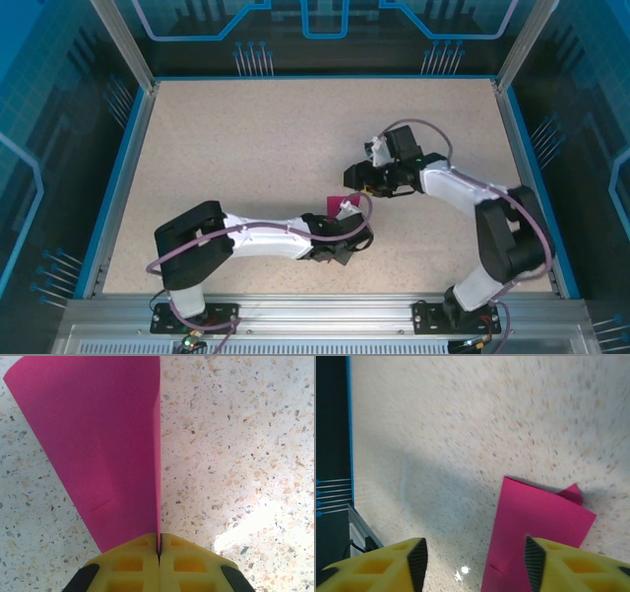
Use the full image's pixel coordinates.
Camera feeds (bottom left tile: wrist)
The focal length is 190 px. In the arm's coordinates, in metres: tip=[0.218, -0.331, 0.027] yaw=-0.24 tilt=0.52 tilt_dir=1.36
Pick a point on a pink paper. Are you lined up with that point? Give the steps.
Pink paper: at (98, 444)
Going straight down, the gripper lands at: (160, 536)
Gap right in the picture ≈ -0.035 m
Gap up in the picture ≈ 0.052 m
Picture right, in the arm's axes = (cos(yaw), sin(yaw)) = (cos(-0.24), sin(-0.24)) = (0.971, -0.238)
Picture up, in the arm's axes = (-sin(yaw), cos(yaw)) = (0.238, 0.971)
Move = gap right × picture right + gap up × picture up = -0.035 × (0.971, -0.238) + 0.052 × (0.238, 0.971) = (-0.022, 0.059) m
Goal = tip + move = (0.218, -0.331) + (-0.022, 0.059) = (0.196, -0.272) m
Distance to move = √((-0.022)² + 0.059²) = 0.063 m
Lined up (within 0.02 m)? 0.063 ≥ 0.02, so no
